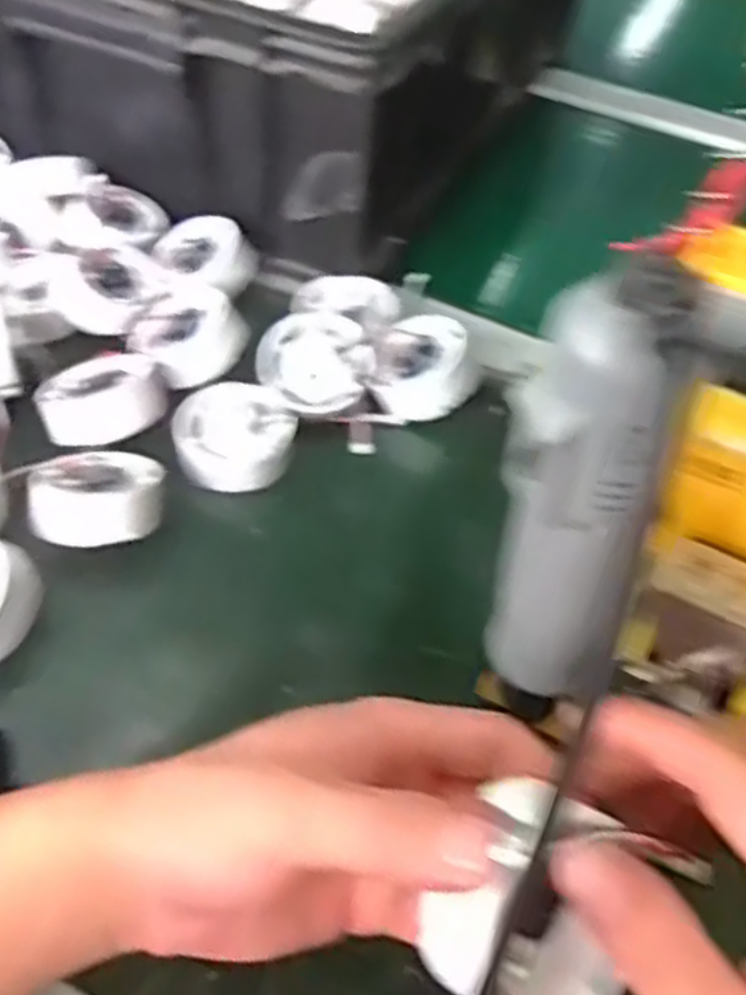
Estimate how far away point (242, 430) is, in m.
0.467
